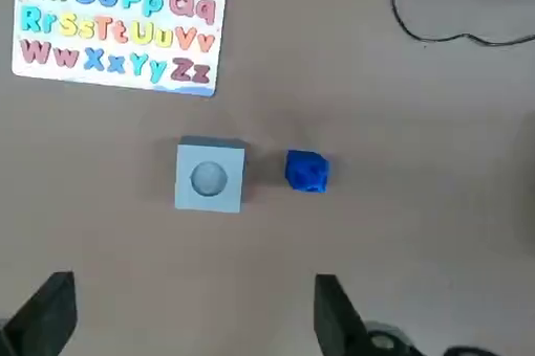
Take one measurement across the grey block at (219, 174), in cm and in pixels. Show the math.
Physical size ~ 8.9 cm
Opposite edges: (177, 171), (243, 176)
Apparent size = sqrt((243 - 177)**2 + (176 - 171)**2) = 66 px
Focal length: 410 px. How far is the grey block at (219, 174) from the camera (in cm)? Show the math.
Depth = focal length * physical size / apparent size = 410 * 8.9 / 66 = 55.3 cm
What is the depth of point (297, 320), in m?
0.676
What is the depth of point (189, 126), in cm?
61.7
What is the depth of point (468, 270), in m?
0.662
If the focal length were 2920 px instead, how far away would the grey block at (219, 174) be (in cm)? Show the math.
Depth = focal length * physical size / apparent size = 2920 * 8.9 / 66 = 393.8 cm
